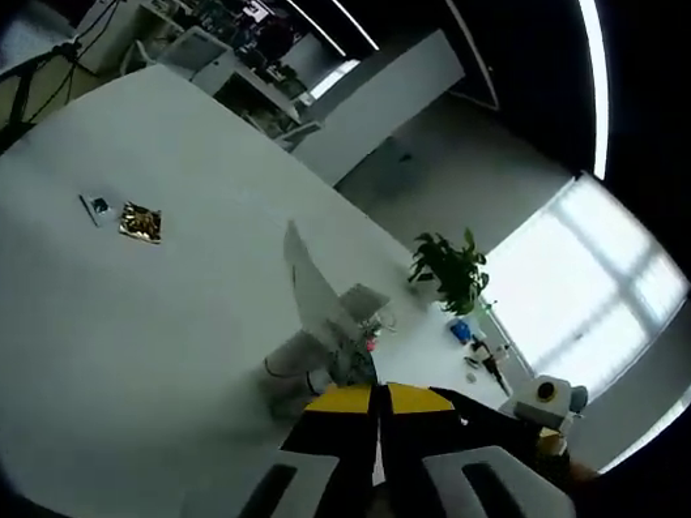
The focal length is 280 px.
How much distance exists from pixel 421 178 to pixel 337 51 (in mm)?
4377

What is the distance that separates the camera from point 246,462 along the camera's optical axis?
211mm

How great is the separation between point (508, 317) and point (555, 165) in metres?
1.770

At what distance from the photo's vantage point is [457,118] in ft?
10.684

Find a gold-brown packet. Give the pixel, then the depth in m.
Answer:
[140,222], 0.303 m

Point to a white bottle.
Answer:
[291, 360]

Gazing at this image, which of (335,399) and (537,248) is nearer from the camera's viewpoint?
(335,399)

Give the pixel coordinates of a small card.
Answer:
[97,206]

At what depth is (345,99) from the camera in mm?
2567

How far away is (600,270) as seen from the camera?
1682 mm

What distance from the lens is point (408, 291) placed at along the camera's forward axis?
1.119 metres

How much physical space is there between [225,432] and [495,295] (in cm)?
260.9

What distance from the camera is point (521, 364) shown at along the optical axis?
1.888 meters

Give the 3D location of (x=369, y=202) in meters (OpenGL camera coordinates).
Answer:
(0.308, 0.750, -3.629)

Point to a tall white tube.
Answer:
(305, 287)

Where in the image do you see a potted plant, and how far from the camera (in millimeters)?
(452,272), 1063 millimeters

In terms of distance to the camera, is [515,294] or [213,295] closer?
[213,295]

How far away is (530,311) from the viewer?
204.2 cm

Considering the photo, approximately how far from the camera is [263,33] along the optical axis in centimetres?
316.3

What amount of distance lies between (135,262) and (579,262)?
112.40 inches

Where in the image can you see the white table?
(106, 337)

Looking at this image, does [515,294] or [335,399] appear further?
[515,294]

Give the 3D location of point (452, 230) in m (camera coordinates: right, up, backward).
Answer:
(1.139, 0.309, -2.786)
